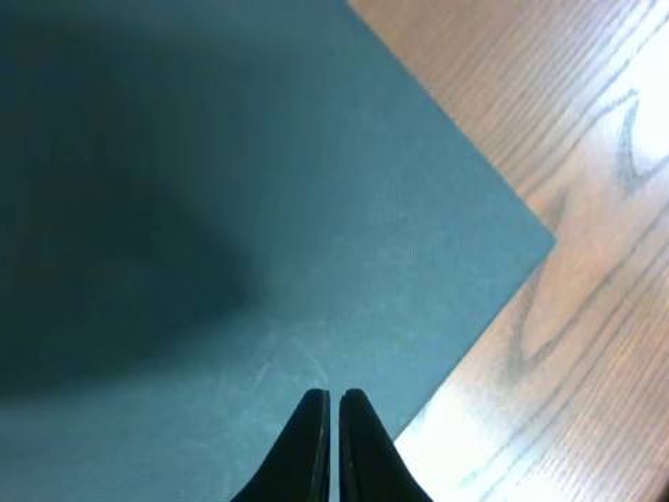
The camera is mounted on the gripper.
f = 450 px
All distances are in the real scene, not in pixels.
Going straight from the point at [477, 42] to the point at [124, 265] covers 8 in.
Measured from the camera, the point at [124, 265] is 8 in away.
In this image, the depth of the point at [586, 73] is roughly 11 in.
